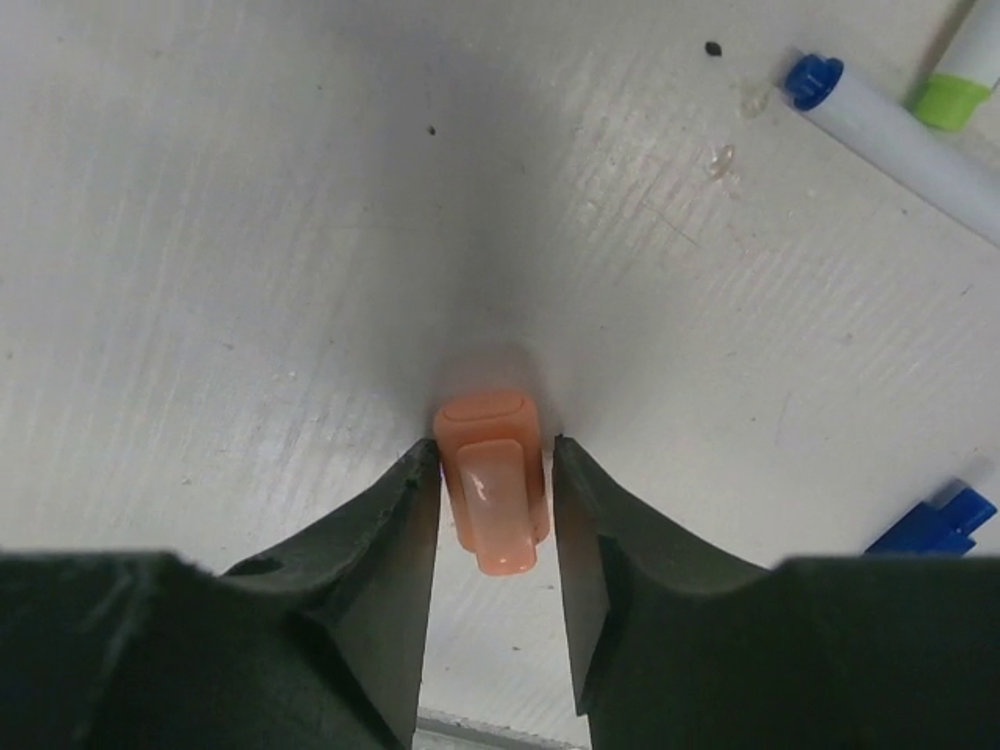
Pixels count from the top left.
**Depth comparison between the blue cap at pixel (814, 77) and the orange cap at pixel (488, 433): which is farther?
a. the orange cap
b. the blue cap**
a.

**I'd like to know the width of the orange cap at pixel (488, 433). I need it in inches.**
0.9 inches.

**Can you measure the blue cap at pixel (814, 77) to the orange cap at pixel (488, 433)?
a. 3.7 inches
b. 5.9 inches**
a.

